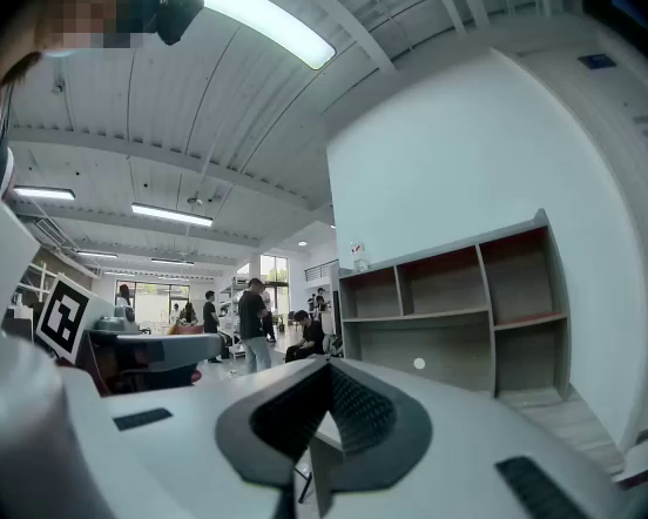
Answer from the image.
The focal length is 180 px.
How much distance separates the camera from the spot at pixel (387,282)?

2.7 feet.

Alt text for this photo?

A wide-angle view of a bright indoor workspace with people in the background, a shelf by a white wall, and a dark gripper in front.

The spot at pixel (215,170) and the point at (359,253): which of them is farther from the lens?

The spot at pixel (215,170).

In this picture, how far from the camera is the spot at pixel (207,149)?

5.4 feet.

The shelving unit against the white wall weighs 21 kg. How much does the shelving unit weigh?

The shelving unit weighs 21 kg.

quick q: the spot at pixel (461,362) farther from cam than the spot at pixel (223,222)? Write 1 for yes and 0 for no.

0

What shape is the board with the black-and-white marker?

The board is square.

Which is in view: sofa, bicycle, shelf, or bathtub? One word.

Shelf

